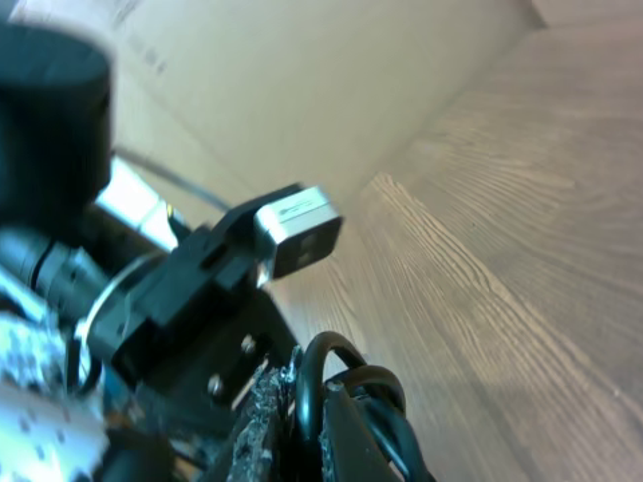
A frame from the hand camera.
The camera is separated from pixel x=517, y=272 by 41.7 cm.
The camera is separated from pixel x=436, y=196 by 64.6 cm.
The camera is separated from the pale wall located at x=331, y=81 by 84.1 cm.
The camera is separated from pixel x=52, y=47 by 16.0 cm.
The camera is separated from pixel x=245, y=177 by 87.7 cm.
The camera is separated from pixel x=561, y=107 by 56.1 cm.
